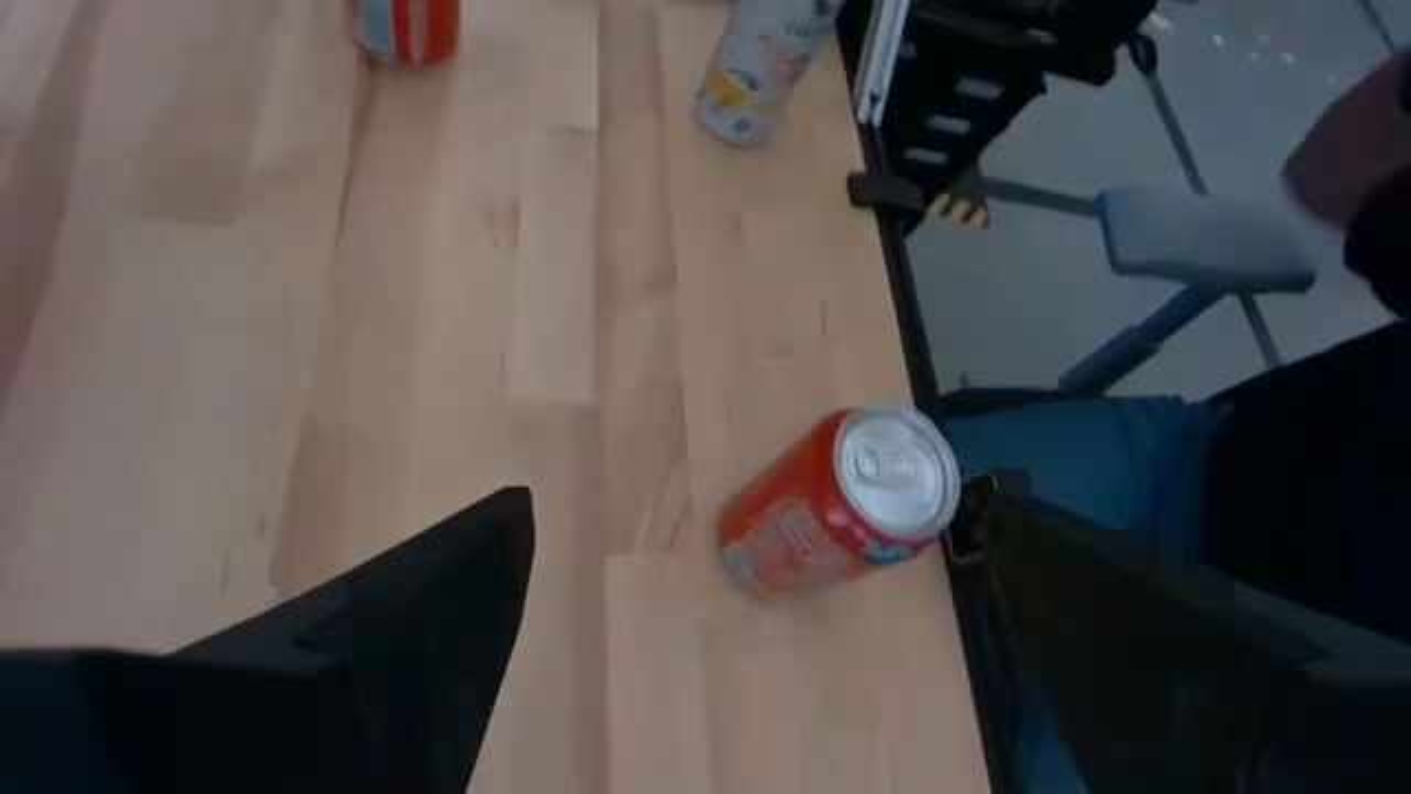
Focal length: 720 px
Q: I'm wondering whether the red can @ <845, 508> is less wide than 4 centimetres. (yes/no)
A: No
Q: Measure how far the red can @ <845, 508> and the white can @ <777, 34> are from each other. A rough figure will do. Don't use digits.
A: Twenty-nine centimetres
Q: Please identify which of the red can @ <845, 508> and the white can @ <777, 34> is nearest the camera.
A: The red can
